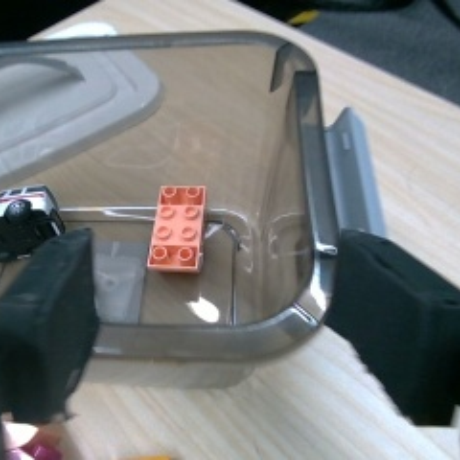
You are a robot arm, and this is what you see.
What's the camera depth reading for the orange brick near [177, 238]? Answer: 268 mm.
how far away is the black-and-white toy car near [12, 221] from the camera in this shot Answer: 268 mm.
How wide does the orange brick near [177, 238] measure? Answer: 31 mm.
Taking depth into account, what's the distance between the black-and-white toy car near [12, 221] and the orange brick near [177, 238]? Answer: 107 mm.
